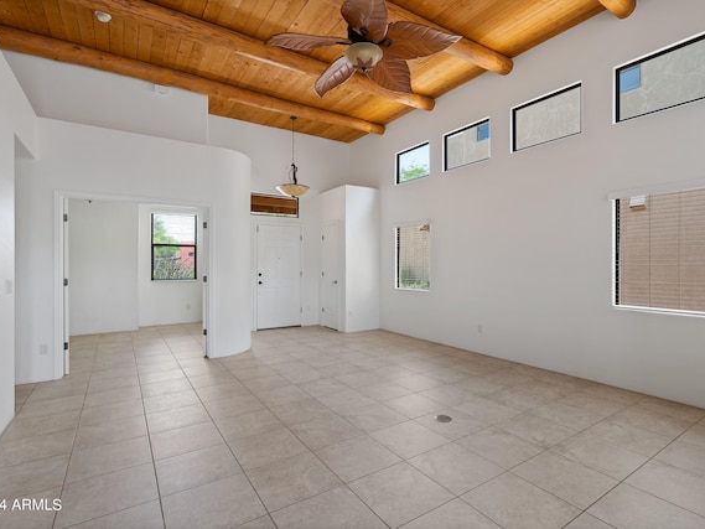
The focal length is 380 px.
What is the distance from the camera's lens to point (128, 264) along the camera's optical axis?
24.5ft

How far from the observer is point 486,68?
4705mm

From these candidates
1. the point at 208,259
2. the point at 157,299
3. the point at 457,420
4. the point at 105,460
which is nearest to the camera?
the point at 105,460

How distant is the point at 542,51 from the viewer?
4463mm

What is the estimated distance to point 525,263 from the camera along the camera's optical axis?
468 cm

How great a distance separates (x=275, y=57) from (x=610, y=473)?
5161mm

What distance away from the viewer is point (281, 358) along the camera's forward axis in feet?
17.3

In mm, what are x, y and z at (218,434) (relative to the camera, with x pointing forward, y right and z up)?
(2975, -1029, -1311)

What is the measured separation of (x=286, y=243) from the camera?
7.74 meters

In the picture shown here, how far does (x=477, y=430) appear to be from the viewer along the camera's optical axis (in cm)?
293

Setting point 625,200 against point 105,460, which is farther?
point 625,200

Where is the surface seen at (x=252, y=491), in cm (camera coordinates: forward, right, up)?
(222, -58, -131)

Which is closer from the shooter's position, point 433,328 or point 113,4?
point 113,4

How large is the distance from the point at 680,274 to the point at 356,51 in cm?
349

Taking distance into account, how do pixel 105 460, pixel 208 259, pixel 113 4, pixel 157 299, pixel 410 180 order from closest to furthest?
pixel 105 460 → pixel 113 4 → pixel 208 259 → pixel 410 180 → pixel 157 299

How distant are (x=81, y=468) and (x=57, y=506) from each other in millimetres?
397

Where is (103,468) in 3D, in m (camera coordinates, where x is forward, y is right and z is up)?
(2.50, -1.59, -1.31)

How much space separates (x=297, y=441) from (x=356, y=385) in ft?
4.35

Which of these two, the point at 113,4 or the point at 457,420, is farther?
the point at 113,4

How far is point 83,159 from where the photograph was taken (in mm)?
4641

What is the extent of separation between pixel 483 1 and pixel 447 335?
4.30m

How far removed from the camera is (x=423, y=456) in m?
2.56

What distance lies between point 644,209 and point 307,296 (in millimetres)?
5926
